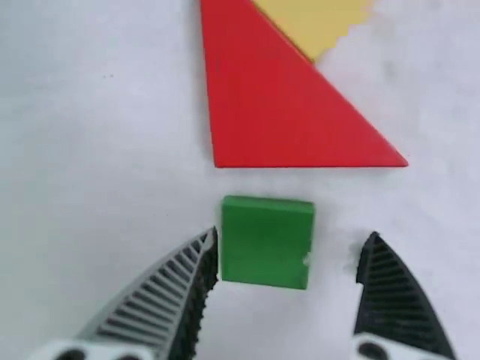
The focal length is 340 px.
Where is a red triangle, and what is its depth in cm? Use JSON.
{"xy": [277, 105], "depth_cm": 11.2}
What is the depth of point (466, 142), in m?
0.12
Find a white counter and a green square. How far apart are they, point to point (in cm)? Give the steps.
White counter: pixel (91, 150), depth ≈ 13.4 cm
Green square: pixel (266, 241), depth ≈ 13.0 cm
Offset in the image plane ≈ 7.7 cm
Depth offset = 13.4 − 13.0 = 0.4 cm
Straight-line distance = √(offset in the image plane² + depth offset²) = √(7.7² + 0.4²) = 7.7 cm
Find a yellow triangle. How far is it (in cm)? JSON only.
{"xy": [315, 22], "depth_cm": 10.1}
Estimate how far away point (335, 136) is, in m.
0.11
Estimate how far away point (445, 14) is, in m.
0.10
